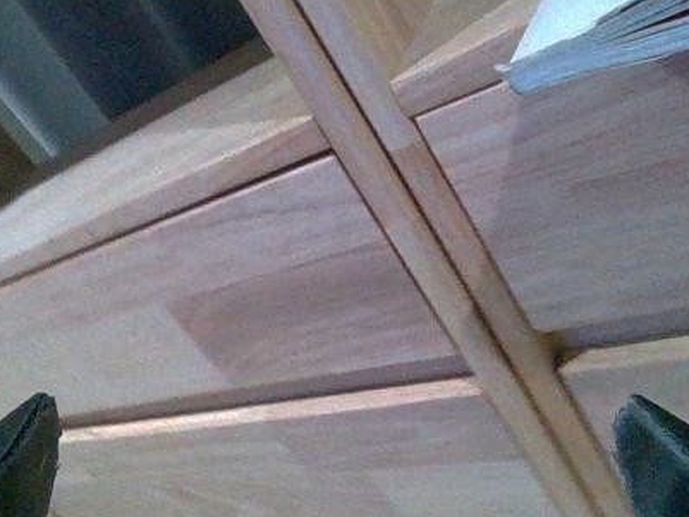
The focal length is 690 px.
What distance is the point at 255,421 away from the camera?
1.568ft

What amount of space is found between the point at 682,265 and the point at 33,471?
0.934ft

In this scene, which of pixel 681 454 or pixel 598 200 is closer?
pixel 681 454

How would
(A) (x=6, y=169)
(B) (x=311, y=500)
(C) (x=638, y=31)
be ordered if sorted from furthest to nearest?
(A) (x=6, y=169) → (B) (x=311, y=500) → (C) (x=638, y=31)

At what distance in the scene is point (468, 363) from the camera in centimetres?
37.1

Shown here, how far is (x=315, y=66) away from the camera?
0.956 ft

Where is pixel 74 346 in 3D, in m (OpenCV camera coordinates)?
(-0.197, 0.064, 0.481)

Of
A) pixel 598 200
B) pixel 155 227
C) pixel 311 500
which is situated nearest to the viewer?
pixel 598 200

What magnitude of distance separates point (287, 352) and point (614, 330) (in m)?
0.184

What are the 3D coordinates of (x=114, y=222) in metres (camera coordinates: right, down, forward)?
(-0.136, -0.021, 0.392)

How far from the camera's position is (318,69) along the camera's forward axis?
292 millimetres

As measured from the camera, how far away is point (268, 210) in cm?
35.2

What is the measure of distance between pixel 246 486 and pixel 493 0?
1.332 feet

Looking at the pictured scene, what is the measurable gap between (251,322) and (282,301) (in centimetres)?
3.2

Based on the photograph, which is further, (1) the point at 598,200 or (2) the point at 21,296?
(2) the point at 21,296

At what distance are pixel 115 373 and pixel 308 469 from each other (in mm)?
158

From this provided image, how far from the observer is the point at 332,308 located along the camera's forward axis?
0.384 meters

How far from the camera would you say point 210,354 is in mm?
445

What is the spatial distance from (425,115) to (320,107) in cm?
4.6

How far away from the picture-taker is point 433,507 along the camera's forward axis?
48.0 cm

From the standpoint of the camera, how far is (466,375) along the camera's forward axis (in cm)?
38.9

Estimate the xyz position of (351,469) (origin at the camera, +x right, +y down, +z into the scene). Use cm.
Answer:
(0.4, 14.8, 47.9)
